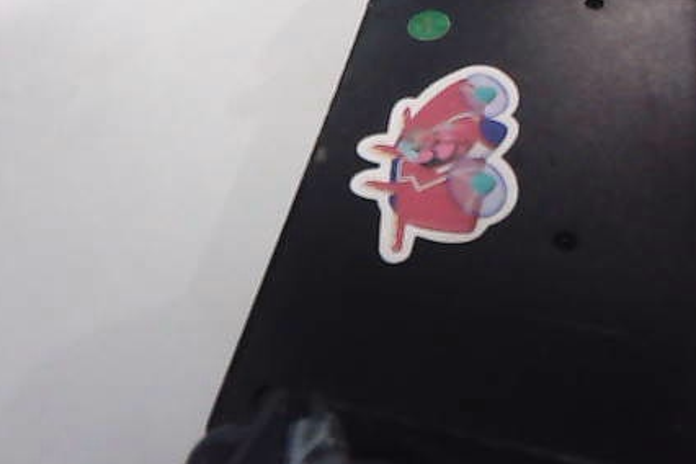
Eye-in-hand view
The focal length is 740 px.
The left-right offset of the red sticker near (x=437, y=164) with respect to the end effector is 23 mm to the right.
